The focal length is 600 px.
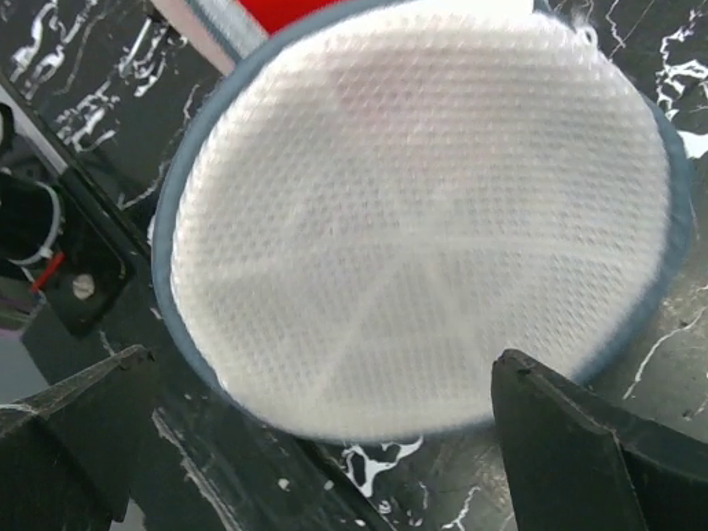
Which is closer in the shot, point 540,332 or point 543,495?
point 543,495

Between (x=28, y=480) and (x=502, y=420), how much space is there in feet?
0.322

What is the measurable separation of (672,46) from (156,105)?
34.3cm

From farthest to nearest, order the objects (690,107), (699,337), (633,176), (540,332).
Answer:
(690,107), (699,337), (540,332), (633,176)

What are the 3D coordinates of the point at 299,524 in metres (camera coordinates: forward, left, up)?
(0.334, 0.031, -0.148)

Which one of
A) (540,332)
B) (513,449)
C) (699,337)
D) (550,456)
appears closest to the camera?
(550,456)

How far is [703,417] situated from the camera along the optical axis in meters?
0.260

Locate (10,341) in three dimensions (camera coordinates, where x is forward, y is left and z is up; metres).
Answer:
(0.471, 0.275, -0.061)

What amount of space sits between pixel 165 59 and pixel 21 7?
0.210 meters

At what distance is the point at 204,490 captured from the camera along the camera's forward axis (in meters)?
0.360

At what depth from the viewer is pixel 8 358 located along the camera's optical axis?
1.532ft

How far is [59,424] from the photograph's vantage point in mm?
97

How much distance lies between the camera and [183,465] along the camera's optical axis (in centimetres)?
37.1

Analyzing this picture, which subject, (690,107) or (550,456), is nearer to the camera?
(550,456)

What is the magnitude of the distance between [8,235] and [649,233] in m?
0.412

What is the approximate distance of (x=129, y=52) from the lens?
475mm

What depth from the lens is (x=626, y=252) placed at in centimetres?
18.5

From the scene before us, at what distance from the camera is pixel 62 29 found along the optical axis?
20.51 inches

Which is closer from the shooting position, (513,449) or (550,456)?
(550,456)

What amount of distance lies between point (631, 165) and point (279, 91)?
100 mm

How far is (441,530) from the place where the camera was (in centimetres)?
29.8

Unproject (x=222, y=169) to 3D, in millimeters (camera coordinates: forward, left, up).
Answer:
(148, 32, 23)

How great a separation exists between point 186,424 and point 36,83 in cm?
34.1
